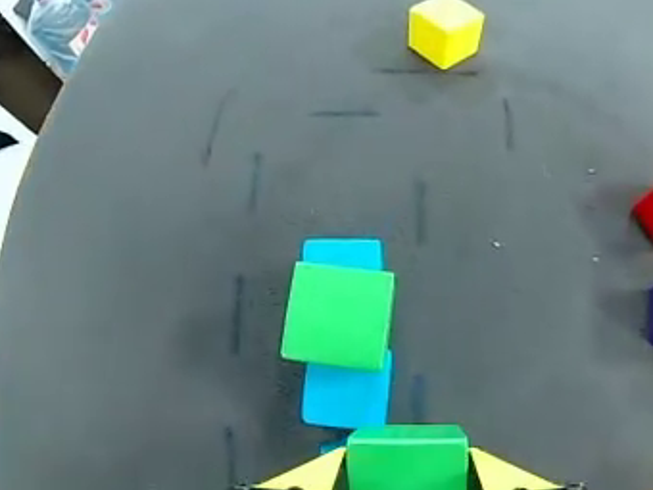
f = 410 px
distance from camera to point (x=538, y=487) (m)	0.065
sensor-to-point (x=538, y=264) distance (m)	0.167
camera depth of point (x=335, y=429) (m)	0.159
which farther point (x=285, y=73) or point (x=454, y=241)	point (x=285, y=73)
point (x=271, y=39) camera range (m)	0.244
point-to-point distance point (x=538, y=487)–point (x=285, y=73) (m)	0.236
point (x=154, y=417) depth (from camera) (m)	0.175
